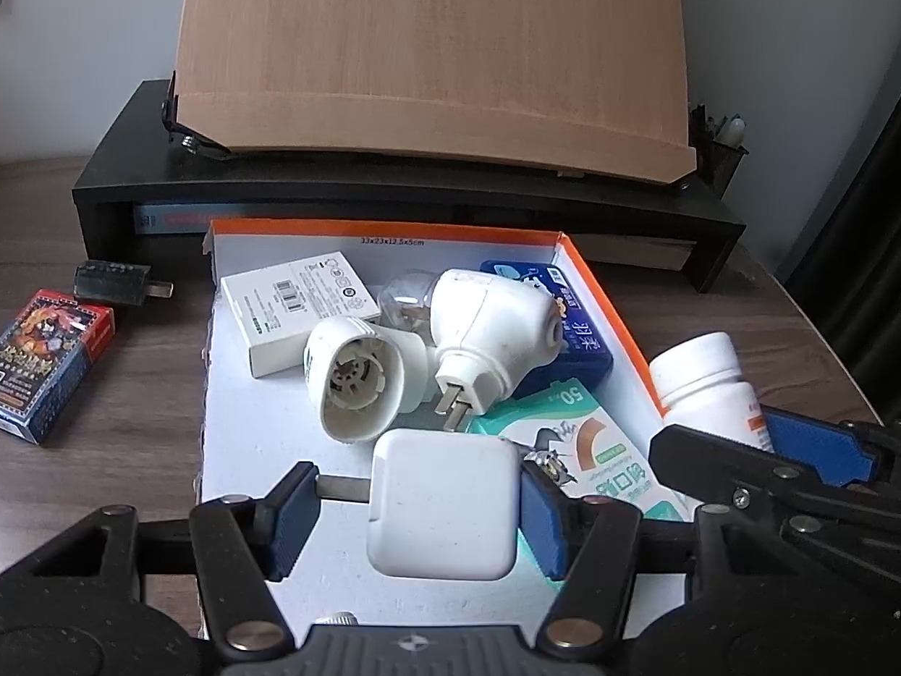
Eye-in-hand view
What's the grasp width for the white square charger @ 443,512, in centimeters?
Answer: 3.9 cm
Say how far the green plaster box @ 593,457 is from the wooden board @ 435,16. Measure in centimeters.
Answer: 29.7 cm
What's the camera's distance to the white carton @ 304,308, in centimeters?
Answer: 28.9 cm
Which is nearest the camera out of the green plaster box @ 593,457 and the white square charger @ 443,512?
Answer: the white square charger
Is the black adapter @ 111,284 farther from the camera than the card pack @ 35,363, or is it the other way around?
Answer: the black adapter
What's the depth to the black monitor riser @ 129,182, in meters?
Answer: 0.268 m
